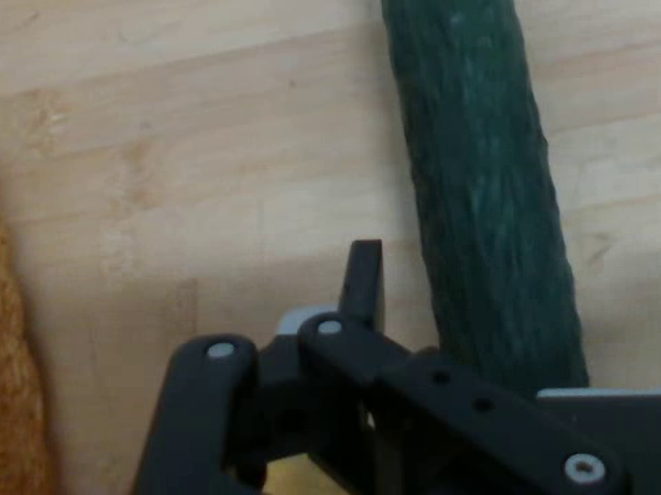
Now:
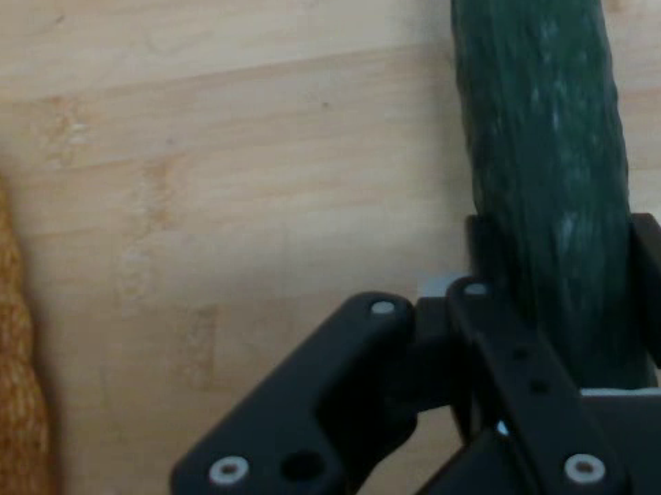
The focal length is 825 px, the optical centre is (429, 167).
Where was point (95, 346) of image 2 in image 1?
[83, 321]
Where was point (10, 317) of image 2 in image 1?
[2, 292]
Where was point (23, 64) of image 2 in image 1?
[0, 63]
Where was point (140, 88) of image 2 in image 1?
[113, 78]
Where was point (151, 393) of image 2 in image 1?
[139, 360]
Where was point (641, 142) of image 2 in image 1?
[585, 101]
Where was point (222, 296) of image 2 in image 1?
[203, 266]
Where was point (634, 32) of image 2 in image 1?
[573, 1]
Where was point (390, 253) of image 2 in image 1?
[359, 217]
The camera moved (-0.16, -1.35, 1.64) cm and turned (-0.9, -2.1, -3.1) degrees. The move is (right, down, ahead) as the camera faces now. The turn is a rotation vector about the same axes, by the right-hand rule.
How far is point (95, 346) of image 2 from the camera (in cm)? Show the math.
Same point in image 1: (83, 321)
Lens distortion: small
Corrected for the turn = (83, 321) rotated by (0.9, 2.1, 3.1) degrees = (112, 288)
Shift in y = 288 − 346 = -58 px
Pixels from centre = 288 − 167 = 121 px
Depth = (focal length × move down − pixels from centre × move ahead) ÷ shift = (825 × (-1.35) − 121 × 1.64) ÷ (-58) = (-1113.75 − 198.44) ÷ (-58) = -1312.19 ÷ (-58) = 22.6 cm
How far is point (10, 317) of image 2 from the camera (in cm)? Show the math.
Same point in image 1: (2, 292)
Lens distortion: small
Corrected for the turn = (2, 292) rotated by (0.9, 2.1, 3.1) degrees = (35, 255)
Shift in y = 255 − 317 = -62 px
Pixels from centre = 255 − 167 = 88 px
Depth = (focal length × move down − pixels from centre × move ahead) ÷ shift = (825 × (-1.35) − 88 × 1.64) ÷ (-62) = (-1113.75 − 144.32) ÷ (-62) = -1258.07 ÷ (-62) = 20.3 cm
